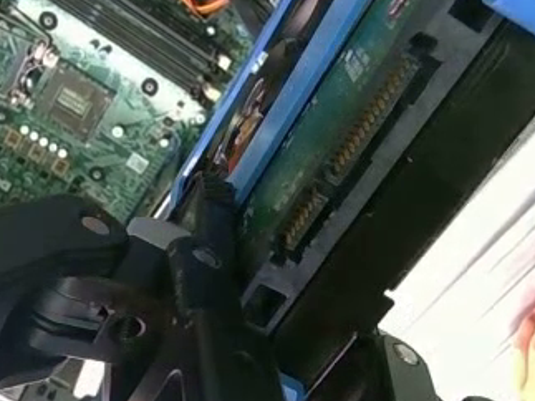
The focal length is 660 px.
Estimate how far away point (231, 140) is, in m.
0.176
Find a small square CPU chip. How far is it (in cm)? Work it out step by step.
Position in the image: (72, 100)
Endpoints: (44, 83), (100, 118)
Size in pixels = √((100 − 44)² + (118 − 83)²) = 66 px
Physical size ≈ 4.3 cm
Distance = focal length × physical size / size in pixels = 660 × 4.3 / 66 = 43.0 cm
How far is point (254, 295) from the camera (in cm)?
12.4
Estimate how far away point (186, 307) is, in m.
0.099
